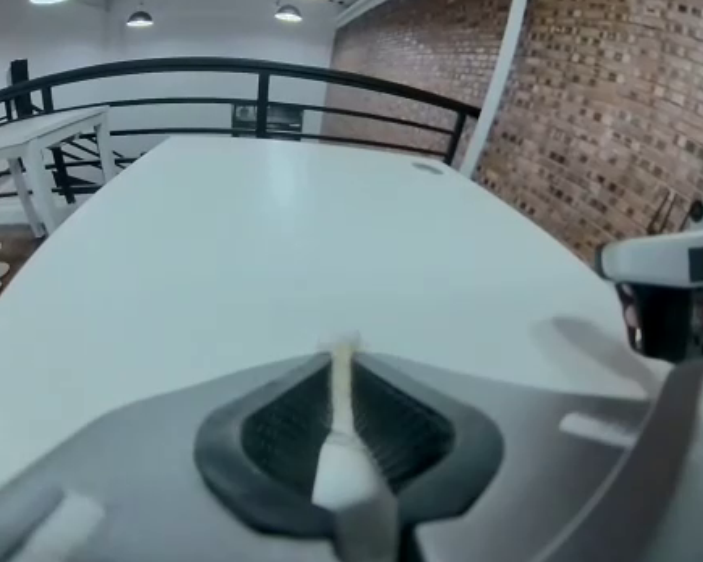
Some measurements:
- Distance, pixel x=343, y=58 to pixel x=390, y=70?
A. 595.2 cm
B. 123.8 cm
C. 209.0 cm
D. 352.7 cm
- C
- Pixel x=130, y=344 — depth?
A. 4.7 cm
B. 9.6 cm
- B
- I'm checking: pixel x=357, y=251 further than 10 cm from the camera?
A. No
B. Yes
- B
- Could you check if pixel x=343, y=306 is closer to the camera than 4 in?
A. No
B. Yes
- A
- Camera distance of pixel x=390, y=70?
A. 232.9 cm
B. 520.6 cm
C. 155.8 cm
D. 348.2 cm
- A
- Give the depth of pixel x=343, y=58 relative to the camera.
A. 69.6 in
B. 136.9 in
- B
